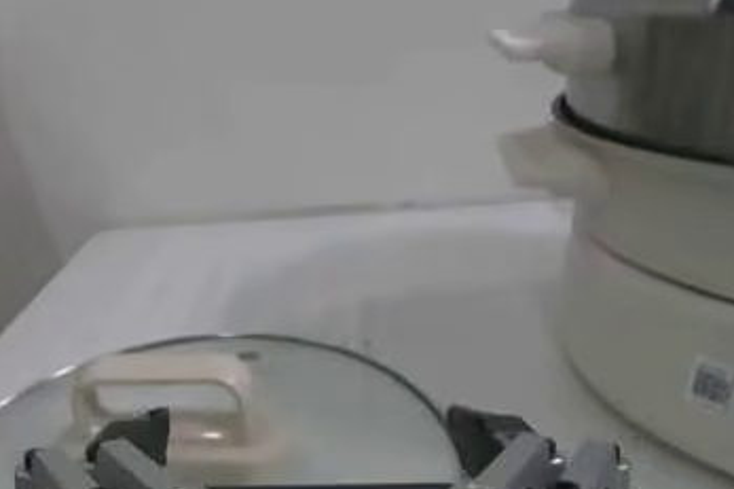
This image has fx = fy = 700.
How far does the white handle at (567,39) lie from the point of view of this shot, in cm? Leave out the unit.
30.5
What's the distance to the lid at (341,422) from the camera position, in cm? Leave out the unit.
37.4
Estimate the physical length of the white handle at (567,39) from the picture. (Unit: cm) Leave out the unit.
5.2
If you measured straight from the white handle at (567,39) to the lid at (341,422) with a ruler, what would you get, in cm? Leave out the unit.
21.8
